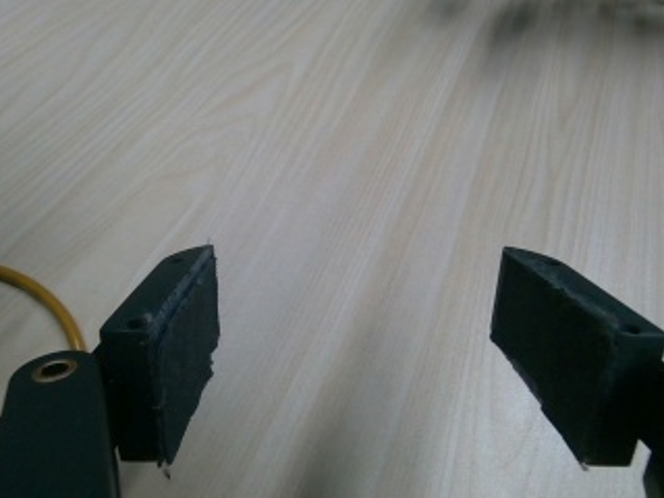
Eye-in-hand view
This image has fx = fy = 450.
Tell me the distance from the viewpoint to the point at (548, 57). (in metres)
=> 0.310 metres
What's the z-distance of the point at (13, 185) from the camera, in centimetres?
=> 22.2 centimetres
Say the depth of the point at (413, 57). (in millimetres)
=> 304 millimetres
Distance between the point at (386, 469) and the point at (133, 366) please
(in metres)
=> 0.115 metres
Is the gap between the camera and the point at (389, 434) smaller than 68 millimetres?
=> No
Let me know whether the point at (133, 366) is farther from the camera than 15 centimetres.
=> No
